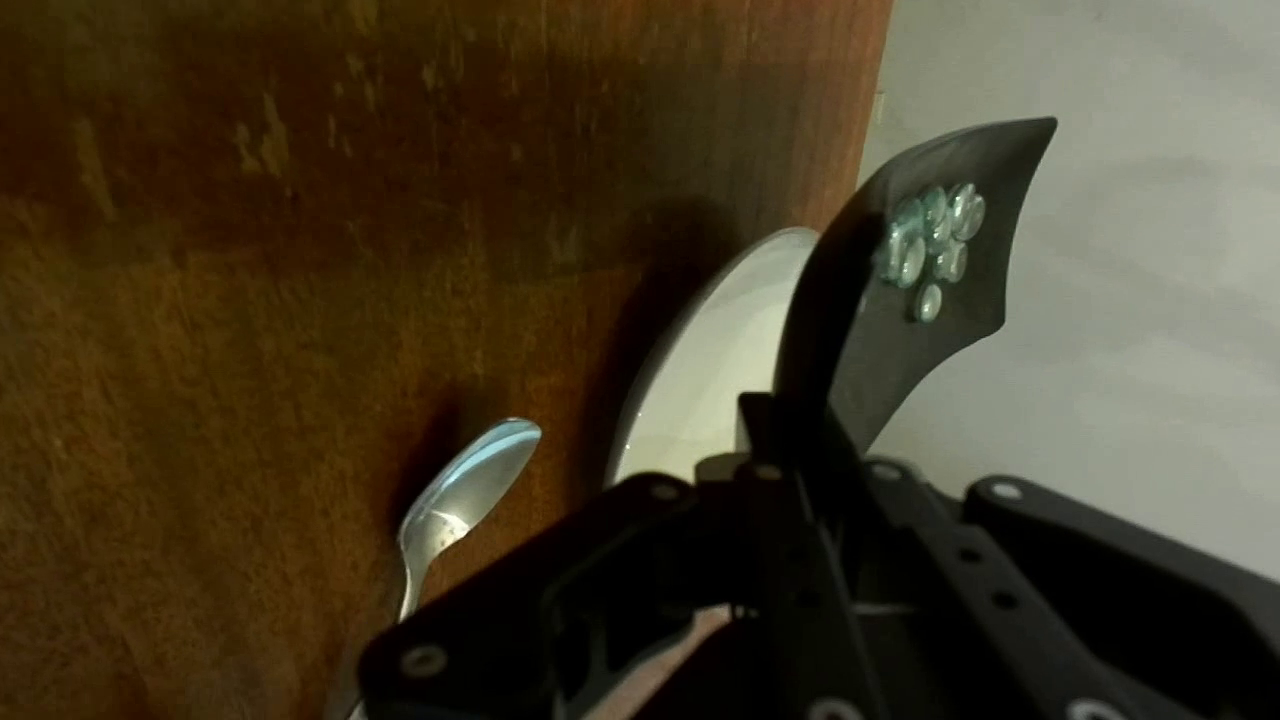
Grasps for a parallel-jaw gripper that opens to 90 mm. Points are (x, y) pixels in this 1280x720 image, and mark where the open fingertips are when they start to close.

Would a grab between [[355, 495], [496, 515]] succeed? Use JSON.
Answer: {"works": true}

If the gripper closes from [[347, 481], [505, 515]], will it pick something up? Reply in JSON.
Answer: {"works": true}

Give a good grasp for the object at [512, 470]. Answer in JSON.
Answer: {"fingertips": [[359, 464], [503, 514]]}

